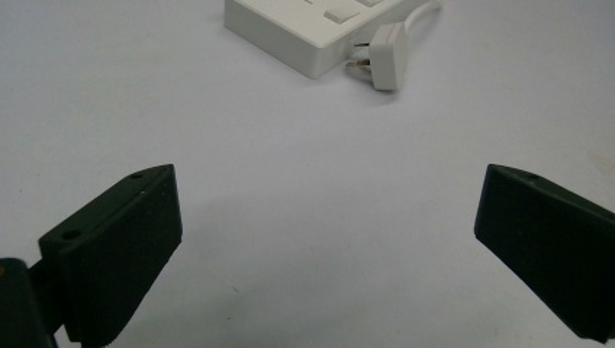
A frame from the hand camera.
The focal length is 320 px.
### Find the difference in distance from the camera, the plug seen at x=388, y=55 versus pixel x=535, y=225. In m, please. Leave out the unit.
0.119

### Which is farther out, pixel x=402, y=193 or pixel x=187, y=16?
pixel x=187, y=16

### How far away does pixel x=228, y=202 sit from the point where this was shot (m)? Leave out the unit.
0.145

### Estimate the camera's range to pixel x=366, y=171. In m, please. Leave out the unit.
0.171

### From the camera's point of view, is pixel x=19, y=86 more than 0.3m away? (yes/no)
no

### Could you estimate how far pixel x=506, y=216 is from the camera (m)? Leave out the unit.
0.084

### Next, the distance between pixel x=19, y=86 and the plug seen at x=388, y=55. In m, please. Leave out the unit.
0.205

